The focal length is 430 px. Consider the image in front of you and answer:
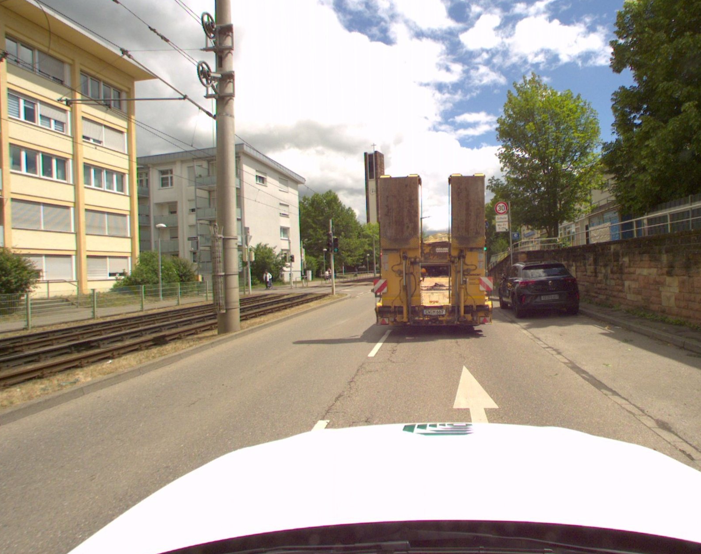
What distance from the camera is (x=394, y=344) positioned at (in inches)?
330

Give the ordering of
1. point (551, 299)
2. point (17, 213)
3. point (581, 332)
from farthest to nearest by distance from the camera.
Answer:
point (17, 213), point (551, 299), point (581, 332)

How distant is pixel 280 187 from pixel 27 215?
94.4 feet

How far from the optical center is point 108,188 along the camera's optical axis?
96.7 feet

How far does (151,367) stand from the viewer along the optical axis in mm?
7324

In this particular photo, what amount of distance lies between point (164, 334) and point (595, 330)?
11.2 m

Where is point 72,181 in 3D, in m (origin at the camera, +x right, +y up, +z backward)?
(-14.81, 5.26, -26.81)

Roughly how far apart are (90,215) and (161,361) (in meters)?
24.0

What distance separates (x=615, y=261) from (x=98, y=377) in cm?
1116

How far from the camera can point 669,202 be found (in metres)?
12.0

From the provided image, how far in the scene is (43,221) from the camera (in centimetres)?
2533

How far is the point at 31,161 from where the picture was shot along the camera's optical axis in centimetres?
2765

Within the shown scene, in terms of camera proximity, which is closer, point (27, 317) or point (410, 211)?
point (410, 211)

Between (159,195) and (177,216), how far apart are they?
3.45m

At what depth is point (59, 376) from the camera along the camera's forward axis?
794 centimetres

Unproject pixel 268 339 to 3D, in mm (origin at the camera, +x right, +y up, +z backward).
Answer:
(-1621, -1311, -9670)

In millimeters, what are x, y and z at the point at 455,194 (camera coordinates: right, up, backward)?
(2266, 1728, -8722)

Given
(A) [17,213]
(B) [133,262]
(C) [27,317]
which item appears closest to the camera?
(C) [27,317]

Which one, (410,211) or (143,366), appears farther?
(410,211)

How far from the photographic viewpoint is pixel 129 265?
3038 cm

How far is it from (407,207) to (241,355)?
4.24 m

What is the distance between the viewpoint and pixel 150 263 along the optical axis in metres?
26.7
